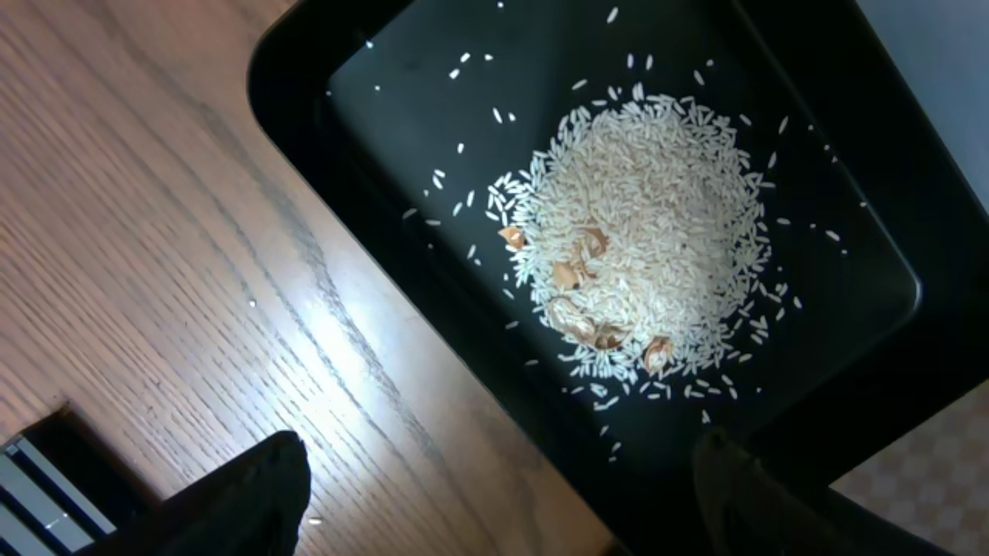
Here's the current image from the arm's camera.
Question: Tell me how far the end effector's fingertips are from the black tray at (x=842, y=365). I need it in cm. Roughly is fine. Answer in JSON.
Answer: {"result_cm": 22}

